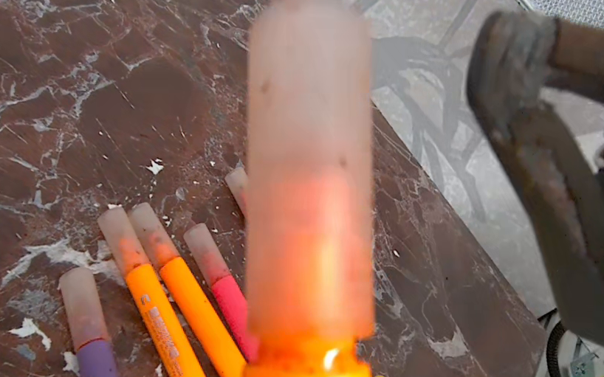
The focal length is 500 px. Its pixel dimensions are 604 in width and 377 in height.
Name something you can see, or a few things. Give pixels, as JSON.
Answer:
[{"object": "red-pink pen", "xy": [235, 305]}, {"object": "cap", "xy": [307, 170]}]

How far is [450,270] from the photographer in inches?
20.68

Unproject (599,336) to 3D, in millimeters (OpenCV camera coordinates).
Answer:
(69, 32, 111)

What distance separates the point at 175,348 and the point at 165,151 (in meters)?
0.148

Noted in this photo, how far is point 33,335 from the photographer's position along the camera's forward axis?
0.714 ft

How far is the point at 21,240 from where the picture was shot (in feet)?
0.794

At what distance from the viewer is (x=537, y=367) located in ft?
1.714

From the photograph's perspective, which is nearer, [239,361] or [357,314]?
[357,314]

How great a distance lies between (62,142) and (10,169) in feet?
0.128

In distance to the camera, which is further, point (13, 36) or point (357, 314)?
point (13, 36)

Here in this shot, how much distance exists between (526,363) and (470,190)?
0.839ft

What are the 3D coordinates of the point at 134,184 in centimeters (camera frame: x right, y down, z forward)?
(-10.4, -0.1, 31.3)

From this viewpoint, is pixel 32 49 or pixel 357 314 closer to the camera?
pixel 357 314

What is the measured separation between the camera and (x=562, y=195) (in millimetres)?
93

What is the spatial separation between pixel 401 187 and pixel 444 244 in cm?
7.8

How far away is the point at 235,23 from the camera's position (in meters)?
0.546

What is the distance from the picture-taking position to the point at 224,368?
25.8cm

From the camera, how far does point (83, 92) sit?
33.6 centimetres
